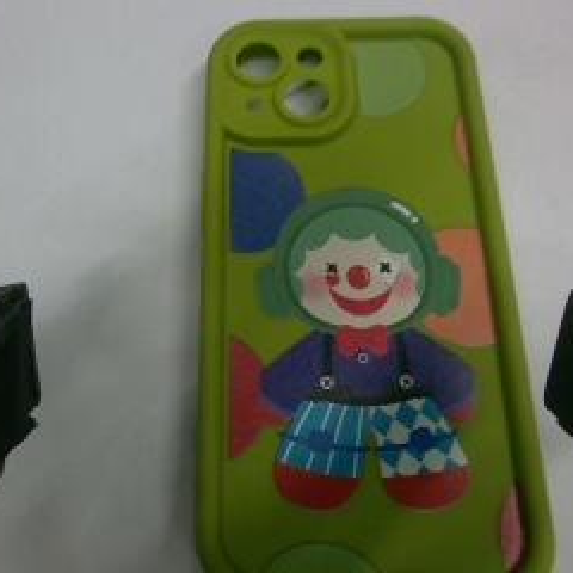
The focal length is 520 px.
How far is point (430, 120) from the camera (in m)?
0.140
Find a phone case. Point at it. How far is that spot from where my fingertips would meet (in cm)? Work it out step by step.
Where the fingertips would meet: at (288, 321), depth ≈ 11.4 cm
Phone case: at (371, 464), depth ≈ 11.4 cm
Ahead = object depth − fingertip depth = 11.4 − 11.4 = 0.0 cm
Right of the fingertips ≈ 1.8 cm
Down from the fingertips ≈ 3.2 cm
Straight-line distance = √(ahead² + right² + down²) = √(0.0² + 1.8² + 3.2²) = 3.7 cm
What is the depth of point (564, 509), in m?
0.119
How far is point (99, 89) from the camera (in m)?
0.160
